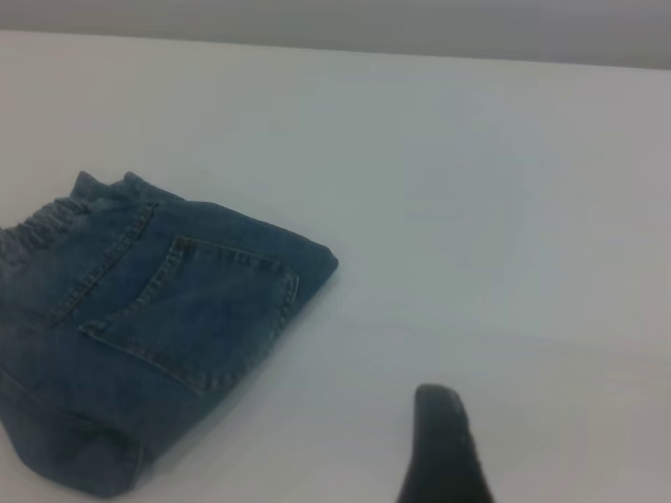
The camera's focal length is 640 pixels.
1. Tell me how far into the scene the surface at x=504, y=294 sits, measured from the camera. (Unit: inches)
Roughly 20.0 inches.
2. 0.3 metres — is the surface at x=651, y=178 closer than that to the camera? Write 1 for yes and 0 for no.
0
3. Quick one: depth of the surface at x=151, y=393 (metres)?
Approximately 0.460 metres.
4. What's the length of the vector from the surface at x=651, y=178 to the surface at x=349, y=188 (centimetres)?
26.8 centimetres or so.
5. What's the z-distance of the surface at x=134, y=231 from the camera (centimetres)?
56.2 centimetres, roughly.
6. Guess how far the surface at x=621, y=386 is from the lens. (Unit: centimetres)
About 45.5 centimetres.
